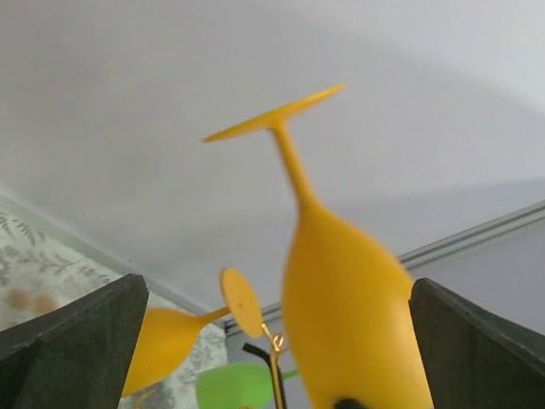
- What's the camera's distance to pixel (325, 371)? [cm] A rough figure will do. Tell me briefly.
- Somewhere near 22 cm.
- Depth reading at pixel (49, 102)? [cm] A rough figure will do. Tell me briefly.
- It's 51 cm away.
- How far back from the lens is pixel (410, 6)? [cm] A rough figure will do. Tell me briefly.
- Pixel (410, 6) sits about 49 cm away.
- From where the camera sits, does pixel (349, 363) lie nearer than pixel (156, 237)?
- yes
